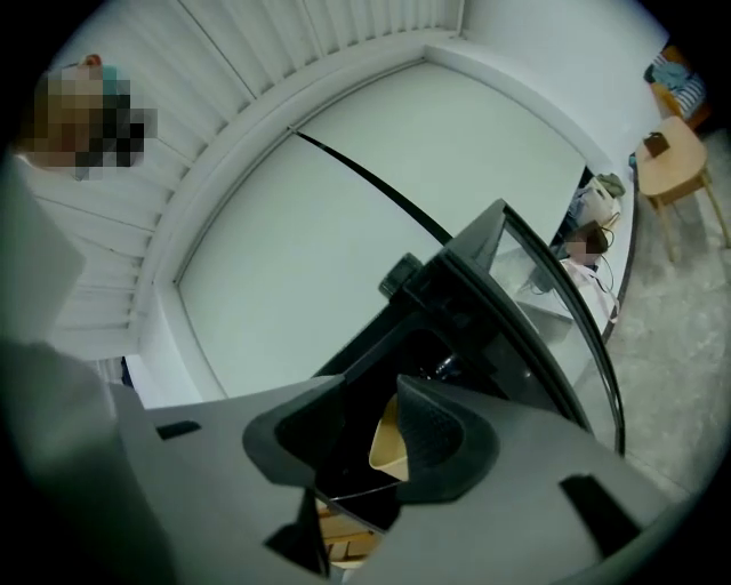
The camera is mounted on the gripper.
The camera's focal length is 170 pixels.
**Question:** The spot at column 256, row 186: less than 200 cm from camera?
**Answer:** Yep

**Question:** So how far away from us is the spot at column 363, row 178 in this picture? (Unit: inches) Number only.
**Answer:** 37.1

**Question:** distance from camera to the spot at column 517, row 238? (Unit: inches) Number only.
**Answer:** 11.7

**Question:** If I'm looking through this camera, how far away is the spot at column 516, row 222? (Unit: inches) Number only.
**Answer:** 11.5

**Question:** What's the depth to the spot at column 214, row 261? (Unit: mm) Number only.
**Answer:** 1087

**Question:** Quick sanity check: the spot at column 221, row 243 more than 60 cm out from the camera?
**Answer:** Yep

